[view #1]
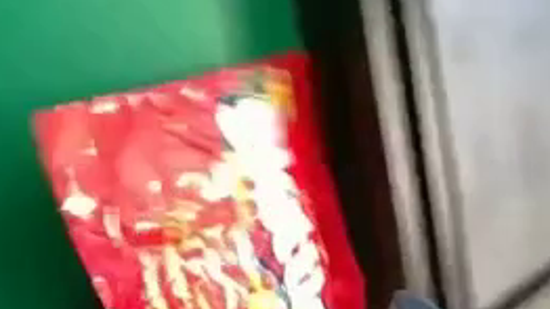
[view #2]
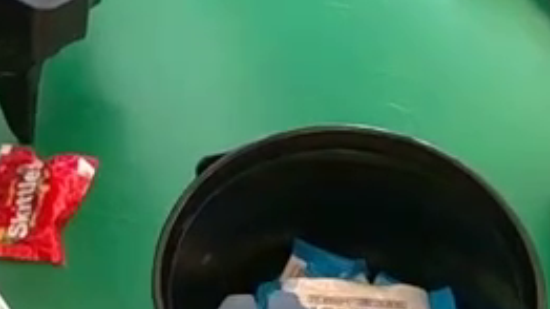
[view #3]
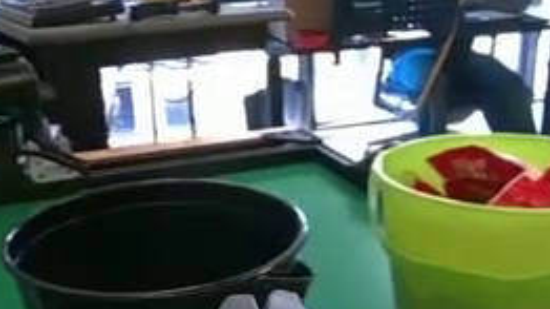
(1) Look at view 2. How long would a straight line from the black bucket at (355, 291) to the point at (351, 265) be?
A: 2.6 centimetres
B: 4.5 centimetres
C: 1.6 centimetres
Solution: A
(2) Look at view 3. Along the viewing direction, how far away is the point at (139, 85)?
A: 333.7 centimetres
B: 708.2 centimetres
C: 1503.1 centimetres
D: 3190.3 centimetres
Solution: A
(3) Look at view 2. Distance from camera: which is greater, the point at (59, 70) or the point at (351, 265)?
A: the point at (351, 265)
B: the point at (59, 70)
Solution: B
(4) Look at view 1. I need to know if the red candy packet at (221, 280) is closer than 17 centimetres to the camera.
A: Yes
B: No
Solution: A
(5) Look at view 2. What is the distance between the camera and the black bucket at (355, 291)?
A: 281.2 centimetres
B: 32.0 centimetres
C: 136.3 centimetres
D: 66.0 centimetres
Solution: B
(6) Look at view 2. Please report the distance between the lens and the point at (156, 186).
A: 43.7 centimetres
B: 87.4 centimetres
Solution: A
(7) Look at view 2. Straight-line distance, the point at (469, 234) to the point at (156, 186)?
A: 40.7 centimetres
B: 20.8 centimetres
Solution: B
